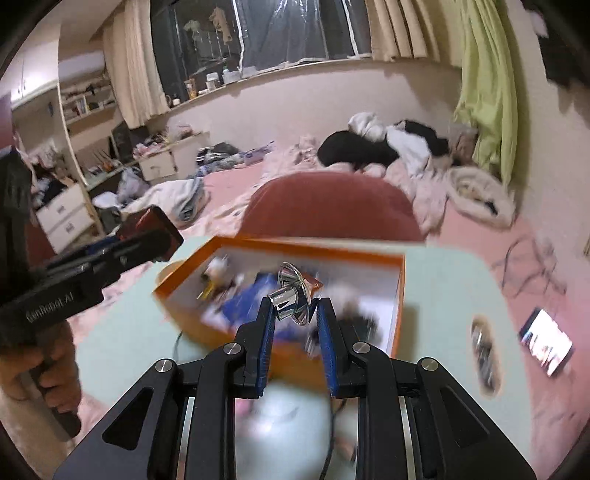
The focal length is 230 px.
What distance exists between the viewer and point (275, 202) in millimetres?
405

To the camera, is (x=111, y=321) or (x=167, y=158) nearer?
(x=111, y=321)

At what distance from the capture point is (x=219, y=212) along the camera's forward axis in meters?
0.707

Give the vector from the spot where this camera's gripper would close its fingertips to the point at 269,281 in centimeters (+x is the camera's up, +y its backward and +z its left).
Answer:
(0.5, -9.3, 2.6)

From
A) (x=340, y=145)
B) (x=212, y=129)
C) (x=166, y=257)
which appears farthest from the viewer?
(x=212, y=129)

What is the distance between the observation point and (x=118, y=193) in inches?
50.31

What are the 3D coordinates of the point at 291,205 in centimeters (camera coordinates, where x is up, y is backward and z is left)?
(7.5, -39.2, 0.5)

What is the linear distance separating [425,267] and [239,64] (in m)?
1.593

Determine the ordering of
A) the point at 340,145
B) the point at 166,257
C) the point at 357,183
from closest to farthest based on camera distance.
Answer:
the point at 166,257 < the point at 357,183 < the point at 340,145

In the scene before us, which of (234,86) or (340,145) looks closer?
(340,145)

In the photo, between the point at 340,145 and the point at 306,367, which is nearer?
the point at 306,367

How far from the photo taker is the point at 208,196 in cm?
109.2

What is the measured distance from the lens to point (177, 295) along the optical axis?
232 mm

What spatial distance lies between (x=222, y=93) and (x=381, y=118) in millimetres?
1055

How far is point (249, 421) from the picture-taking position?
15.0 cm

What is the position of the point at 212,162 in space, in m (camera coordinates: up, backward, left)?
(0.596, -1.425, 0.560)

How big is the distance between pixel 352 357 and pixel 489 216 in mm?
765

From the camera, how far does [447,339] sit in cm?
17.9

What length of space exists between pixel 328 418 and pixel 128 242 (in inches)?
7.49

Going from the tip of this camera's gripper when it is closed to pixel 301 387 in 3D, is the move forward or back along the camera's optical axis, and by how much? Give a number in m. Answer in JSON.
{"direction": "forward", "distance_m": 0.044}

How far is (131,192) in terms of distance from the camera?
1306 millimetres

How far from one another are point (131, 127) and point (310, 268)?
210.2 centimetres

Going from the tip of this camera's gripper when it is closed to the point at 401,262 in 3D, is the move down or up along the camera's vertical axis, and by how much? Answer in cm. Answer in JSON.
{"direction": "up", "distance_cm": 2.4}

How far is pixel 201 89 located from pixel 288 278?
1809 mm

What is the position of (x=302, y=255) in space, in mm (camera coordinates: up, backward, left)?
(-7, -247, -9)

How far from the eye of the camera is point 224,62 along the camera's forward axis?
1210mm

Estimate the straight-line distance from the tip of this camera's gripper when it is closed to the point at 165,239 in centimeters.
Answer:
9.6
